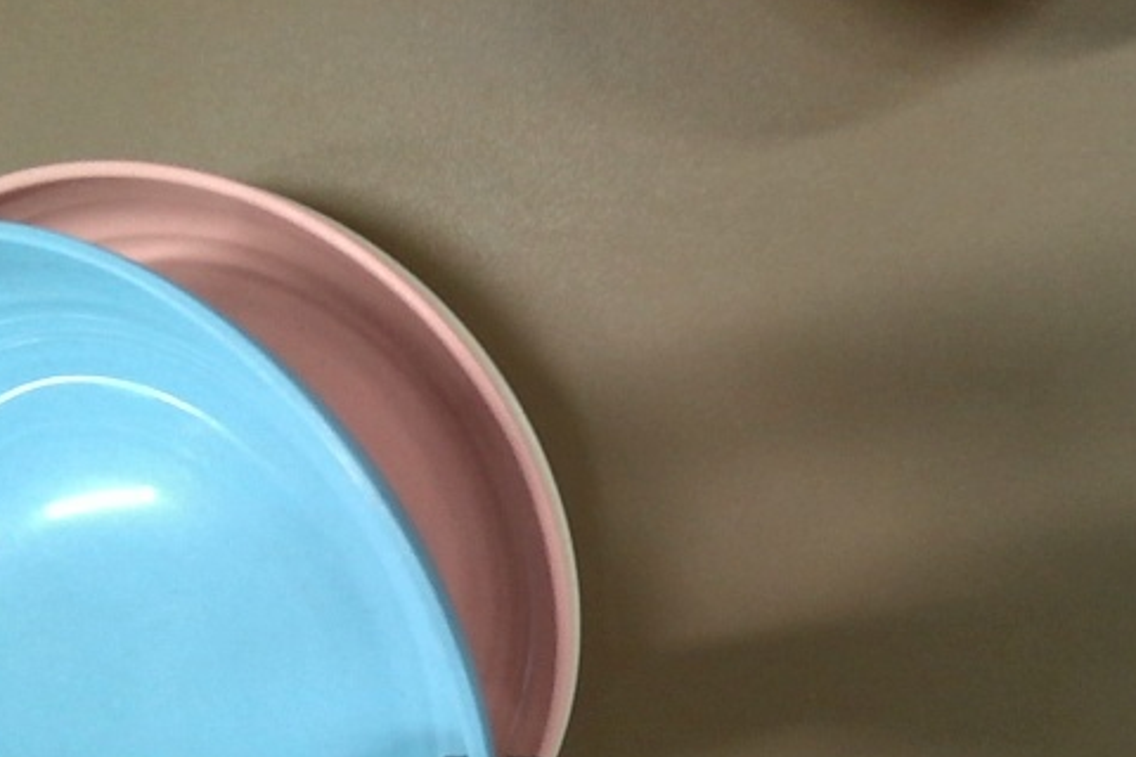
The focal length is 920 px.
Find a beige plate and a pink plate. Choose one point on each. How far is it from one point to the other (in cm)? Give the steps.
Beige plate: pixel (540, 481), depth ≈ 19.7 cm
Pink plate: pixel (434, 434), depth ≈ 19.8 cm
Gap across the image ≈ 2.5 cm
Depth gap = 19.8 − 19.7 = 0.1 cm
Total distance = √(gap across the image² + depth gap²) = √(2.5² + 0.1²) = 2.5 cm
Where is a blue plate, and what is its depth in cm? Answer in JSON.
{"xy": [100, 620], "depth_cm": 17.6}
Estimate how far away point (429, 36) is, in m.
0.209
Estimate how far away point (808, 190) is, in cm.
20.1
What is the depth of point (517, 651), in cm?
20.9
